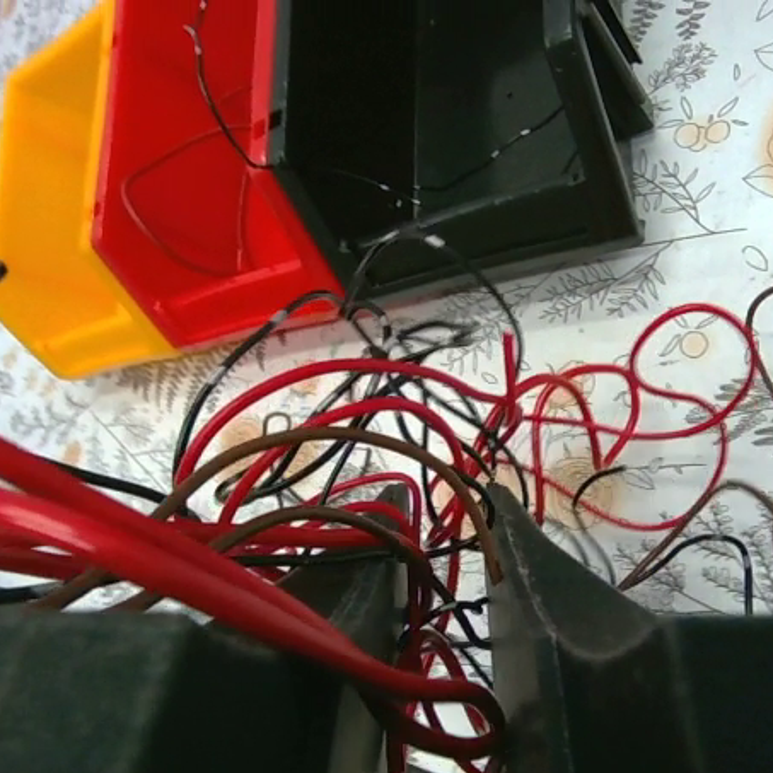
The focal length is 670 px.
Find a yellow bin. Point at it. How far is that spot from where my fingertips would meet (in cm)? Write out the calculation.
Where the fingertips would meet: at (448, 503), depth ≈ 14.9 cm
Yellow bin: at (65, 306), depth ≈ 40.6 cm
Forward = object depth − fingertip depth = 40.6 − 14.9 = 25.7 cm
Right of the fingertips ≈ -23.6 cm
Down from the fingertips ≈ -8.7 cm
Distance = √(forward² + right² + down²) = √(25.7² + (-23.6)² + (-8.7)²) = 36.0 cm
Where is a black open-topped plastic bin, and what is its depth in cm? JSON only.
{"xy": [471, 120], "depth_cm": 28.9}
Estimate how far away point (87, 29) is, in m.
0.35
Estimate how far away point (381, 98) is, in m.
0.29
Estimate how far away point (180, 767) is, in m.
0.04
